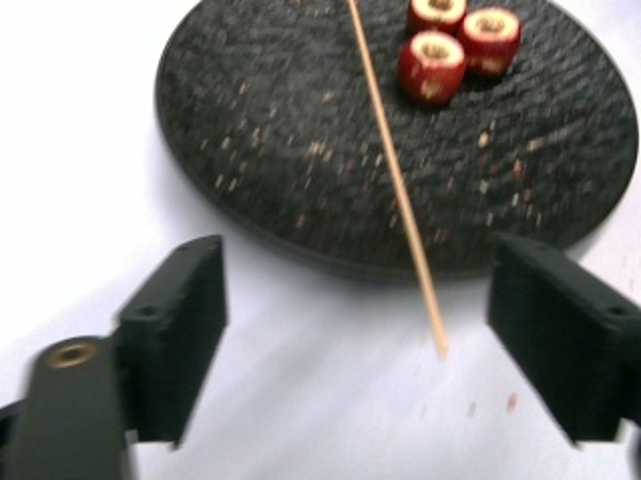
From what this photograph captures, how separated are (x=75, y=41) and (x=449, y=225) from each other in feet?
0.713

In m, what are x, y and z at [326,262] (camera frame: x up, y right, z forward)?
(-0.007, 0.002, 0.144)

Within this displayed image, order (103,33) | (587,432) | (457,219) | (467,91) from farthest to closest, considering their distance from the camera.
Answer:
1. (103,33)
2. (467,91)
3. (457,219)
4. (587,432)

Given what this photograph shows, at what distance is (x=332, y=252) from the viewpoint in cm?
14.8

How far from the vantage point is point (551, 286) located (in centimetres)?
8.1

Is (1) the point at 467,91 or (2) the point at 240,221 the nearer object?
(2) the point at 240,221

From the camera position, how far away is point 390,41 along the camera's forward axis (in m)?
0.226

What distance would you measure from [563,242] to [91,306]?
171mm

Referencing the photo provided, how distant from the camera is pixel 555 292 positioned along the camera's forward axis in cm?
7.9

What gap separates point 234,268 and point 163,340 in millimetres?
102

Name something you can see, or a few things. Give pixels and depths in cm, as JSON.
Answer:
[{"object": "skewer", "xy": [394, 169], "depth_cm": 18.3}]

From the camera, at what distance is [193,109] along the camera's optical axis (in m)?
0.180

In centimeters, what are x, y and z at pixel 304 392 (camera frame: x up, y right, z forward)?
(-5.1, -0.5, 14.5)

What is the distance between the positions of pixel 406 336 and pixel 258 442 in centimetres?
6.2

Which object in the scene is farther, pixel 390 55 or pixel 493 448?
pixel 390 55

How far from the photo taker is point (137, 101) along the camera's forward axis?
8.27 inches

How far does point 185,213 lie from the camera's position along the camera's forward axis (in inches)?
7.03

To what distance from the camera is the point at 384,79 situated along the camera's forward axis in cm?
21.2
